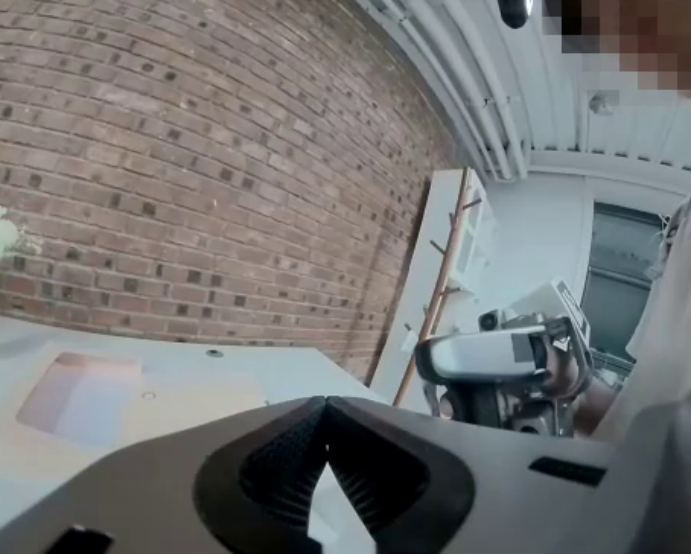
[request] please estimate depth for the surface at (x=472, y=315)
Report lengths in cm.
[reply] approximately 181.8 centimeters
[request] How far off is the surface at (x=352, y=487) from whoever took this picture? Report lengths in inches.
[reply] approximately 3.2 inches
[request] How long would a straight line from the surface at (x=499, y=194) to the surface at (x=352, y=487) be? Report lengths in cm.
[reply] approximately 283.8 centimeters
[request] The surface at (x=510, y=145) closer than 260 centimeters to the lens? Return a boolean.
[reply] true
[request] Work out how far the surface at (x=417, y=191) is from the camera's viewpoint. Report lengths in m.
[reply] approximately 1.432 meters
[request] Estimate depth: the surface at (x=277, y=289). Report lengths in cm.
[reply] approximately 89.3 centimeters
